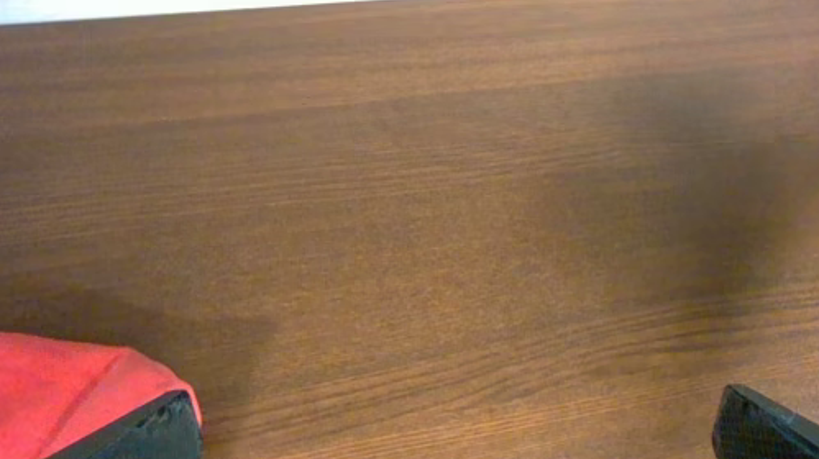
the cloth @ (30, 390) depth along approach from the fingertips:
13.6 cm
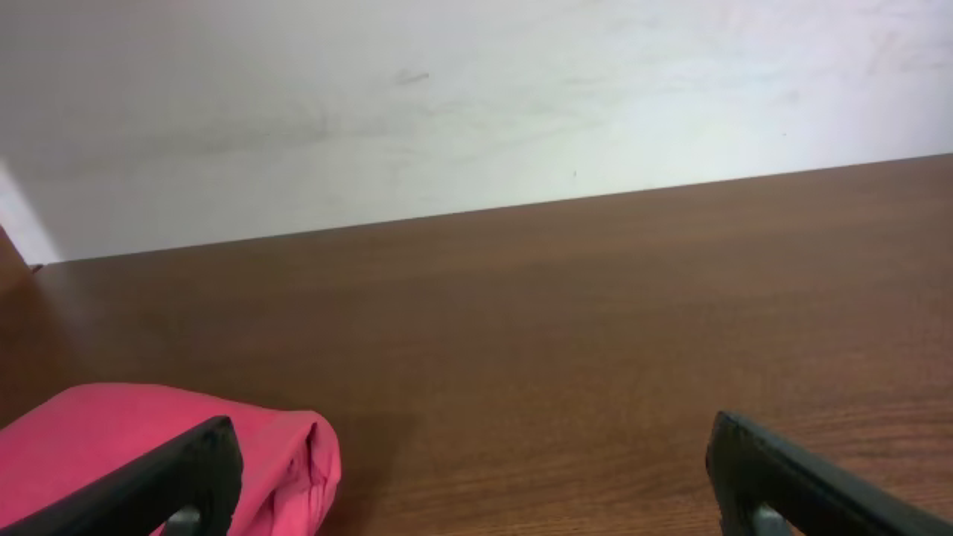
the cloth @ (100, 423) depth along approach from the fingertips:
13.6 cm
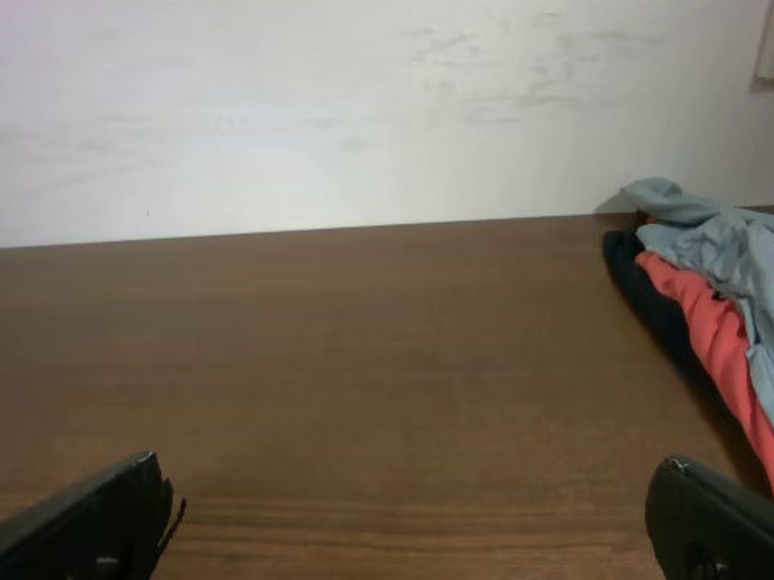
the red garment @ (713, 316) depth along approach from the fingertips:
24.5 cm
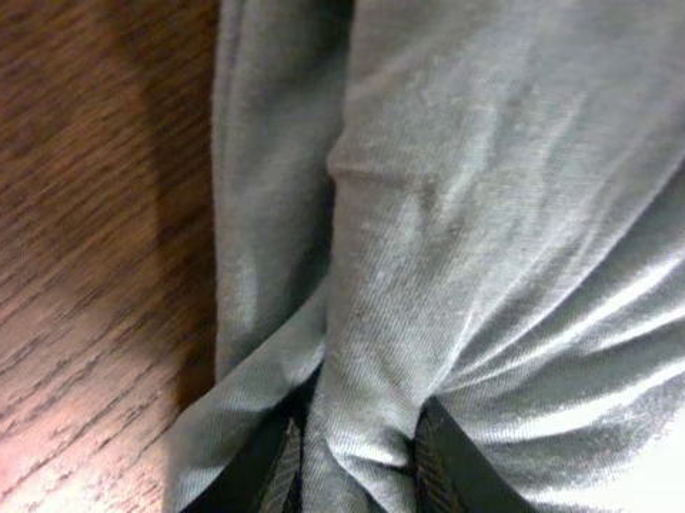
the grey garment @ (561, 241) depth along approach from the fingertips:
1.7 cm
